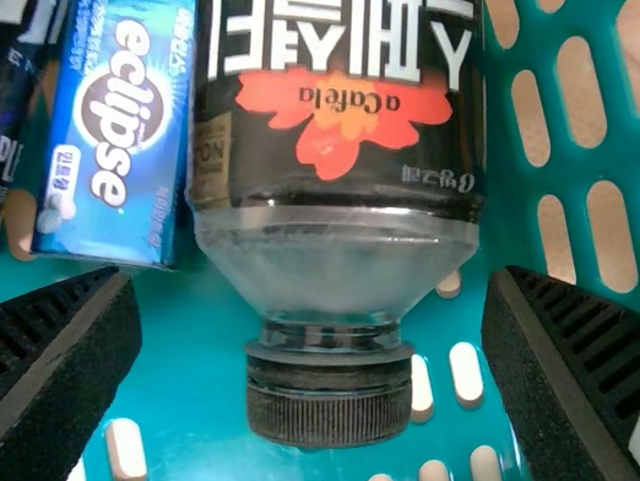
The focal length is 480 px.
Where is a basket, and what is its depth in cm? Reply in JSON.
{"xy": [172, 468], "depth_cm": 14.4}
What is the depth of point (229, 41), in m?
0.091
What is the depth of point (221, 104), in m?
0.093
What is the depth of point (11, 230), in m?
0.143
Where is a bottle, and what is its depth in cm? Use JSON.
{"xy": [336, 196], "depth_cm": 8.7}
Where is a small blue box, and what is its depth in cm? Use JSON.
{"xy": [118, 130], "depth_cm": 12.4}
